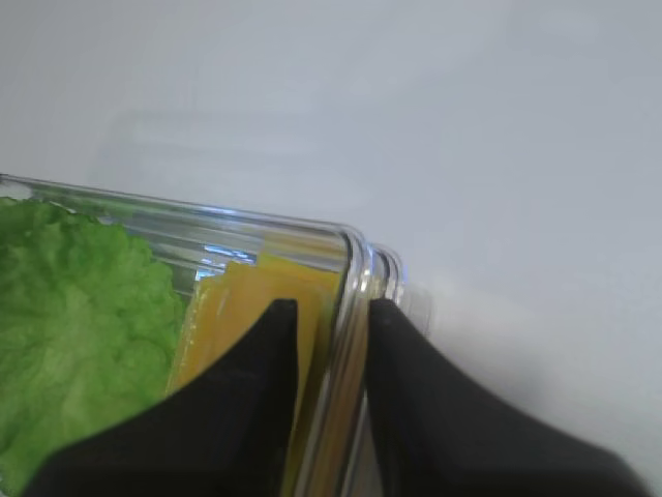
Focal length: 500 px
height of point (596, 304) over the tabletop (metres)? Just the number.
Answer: 0.00
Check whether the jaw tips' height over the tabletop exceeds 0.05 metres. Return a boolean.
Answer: true
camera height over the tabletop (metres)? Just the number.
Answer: 0.18
